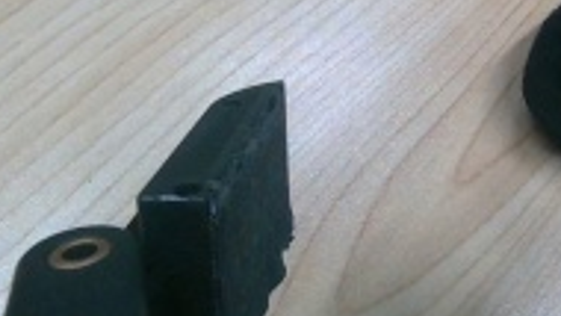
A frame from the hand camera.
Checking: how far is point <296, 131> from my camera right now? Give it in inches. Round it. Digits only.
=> 6
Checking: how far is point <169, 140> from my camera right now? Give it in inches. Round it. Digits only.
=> 6
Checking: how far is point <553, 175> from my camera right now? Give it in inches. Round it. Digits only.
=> 6
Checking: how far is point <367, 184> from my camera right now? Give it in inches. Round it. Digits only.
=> 6
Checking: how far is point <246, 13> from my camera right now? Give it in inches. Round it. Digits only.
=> 7
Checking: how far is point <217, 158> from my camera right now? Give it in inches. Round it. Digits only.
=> 3
